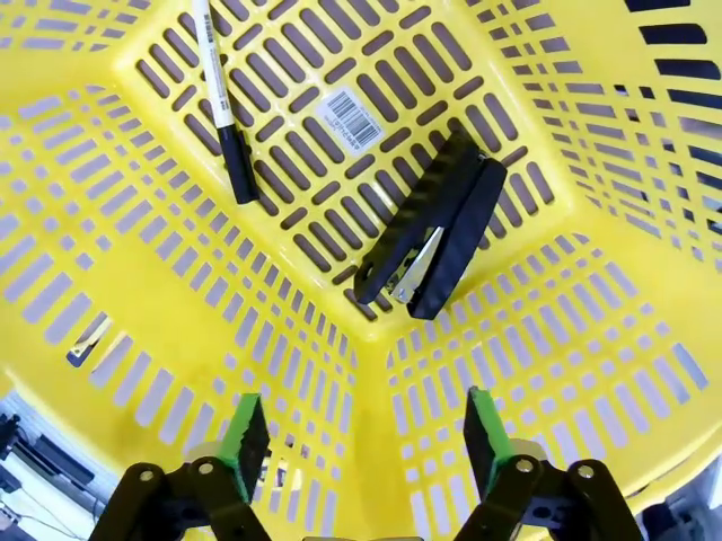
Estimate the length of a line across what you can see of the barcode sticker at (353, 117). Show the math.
Physical span ≈ 2.4 cm
Edges: (335, 134), (365, 108)
Apparent span = √((365 − 335)² + (134 − 108)²) = 40 px
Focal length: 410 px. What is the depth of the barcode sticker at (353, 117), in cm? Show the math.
Distance from the camera = focal length × physical span / apparent span = 410 × 2.4 / 40 = 24.6 cm
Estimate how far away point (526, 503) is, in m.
0.080
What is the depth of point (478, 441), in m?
0.119
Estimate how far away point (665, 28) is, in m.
0.084
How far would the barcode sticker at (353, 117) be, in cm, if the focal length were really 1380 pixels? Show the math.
Distance from the camera = focal length × physical span / apparent span = 1380 × 2.4 / 40 = 82.8 cm
